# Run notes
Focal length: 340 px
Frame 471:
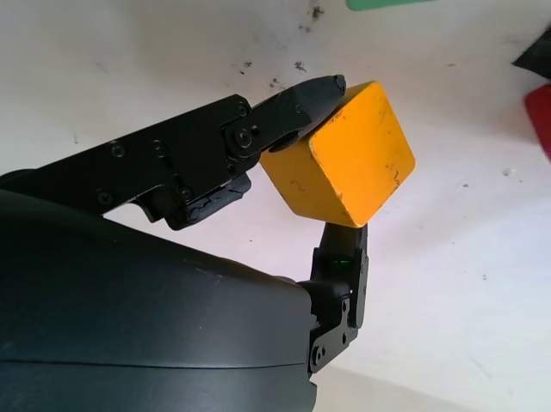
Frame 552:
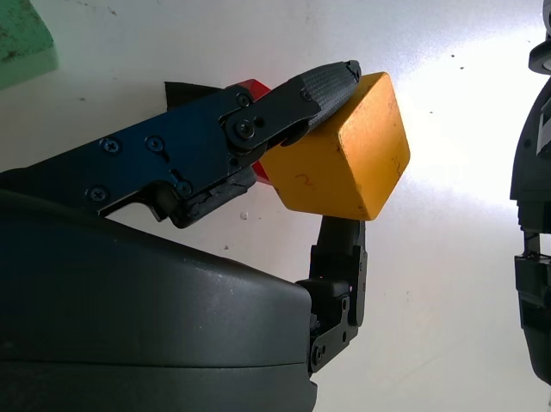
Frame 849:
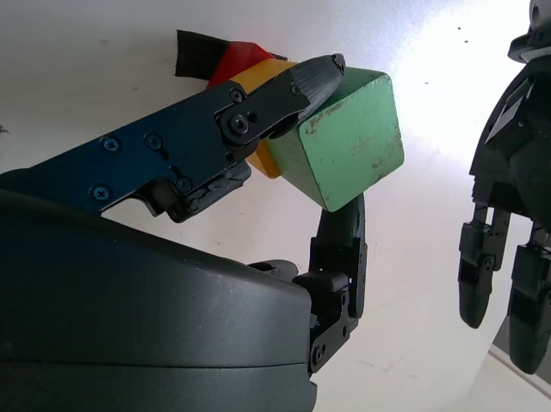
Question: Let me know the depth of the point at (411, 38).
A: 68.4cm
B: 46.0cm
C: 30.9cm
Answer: C

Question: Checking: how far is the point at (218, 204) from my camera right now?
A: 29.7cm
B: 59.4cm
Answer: A

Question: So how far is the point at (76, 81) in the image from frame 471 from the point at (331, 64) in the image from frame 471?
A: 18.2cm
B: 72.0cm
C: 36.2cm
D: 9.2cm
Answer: A

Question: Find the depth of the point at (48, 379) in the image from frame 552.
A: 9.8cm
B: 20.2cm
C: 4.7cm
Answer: C

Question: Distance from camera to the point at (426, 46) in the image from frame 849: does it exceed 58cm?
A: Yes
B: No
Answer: B

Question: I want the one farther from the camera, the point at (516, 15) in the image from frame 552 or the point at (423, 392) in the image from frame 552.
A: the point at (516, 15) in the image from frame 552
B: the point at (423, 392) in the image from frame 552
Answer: B

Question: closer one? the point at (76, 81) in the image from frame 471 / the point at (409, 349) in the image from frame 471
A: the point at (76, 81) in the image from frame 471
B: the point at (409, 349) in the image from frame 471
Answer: A

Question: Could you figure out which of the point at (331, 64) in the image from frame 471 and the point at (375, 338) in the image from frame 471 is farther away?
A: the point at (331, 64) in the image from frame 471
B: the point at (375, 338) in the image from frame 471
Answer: B

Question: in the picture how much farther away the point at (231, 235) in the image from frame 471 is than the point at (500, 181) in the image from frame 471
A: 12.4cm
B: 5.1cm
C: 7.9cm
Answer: A

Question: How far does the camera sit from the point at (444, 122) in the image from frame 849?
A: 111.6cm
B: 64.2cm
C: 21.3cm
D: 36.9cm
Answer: D

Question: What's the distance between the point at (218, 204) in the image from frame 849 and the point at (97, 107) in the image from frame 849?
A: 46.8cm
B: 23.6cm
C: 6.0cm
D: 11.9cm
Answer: D

